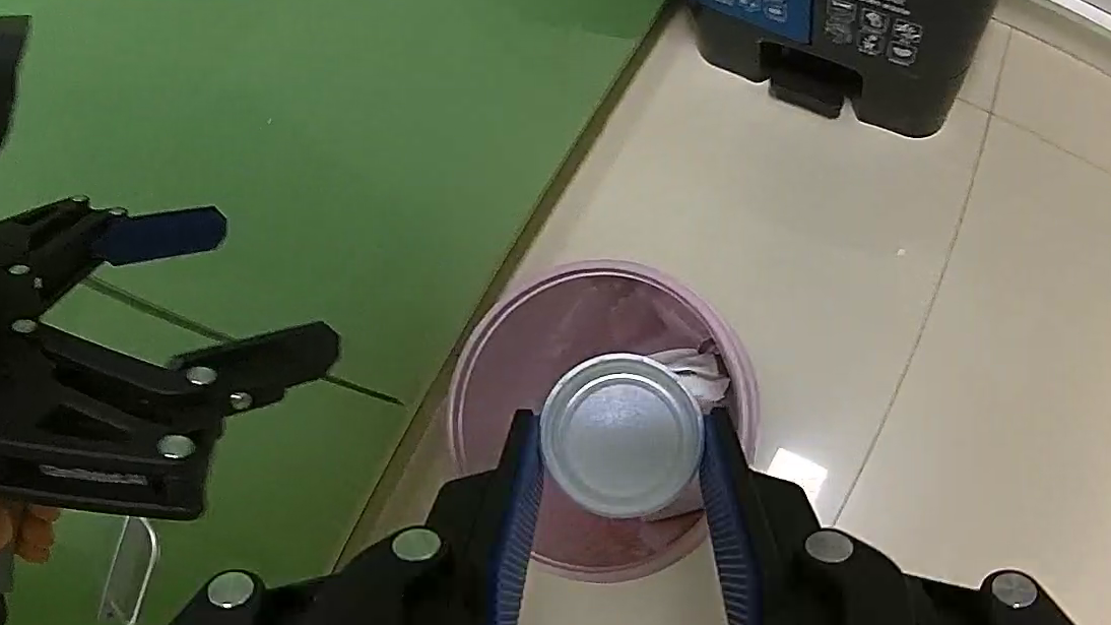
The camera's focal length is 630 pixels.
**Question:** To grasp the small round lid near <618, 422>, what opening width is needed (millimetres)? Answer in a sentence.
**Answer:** A gripper closing on the small round lid near <618, 422> needs an opening of about 33 millimetres.

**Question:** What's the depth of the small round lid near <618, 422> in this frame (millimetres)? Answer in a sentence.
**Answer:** The range from the camera to the small round lid near <618, 422> is 122 millimetres.

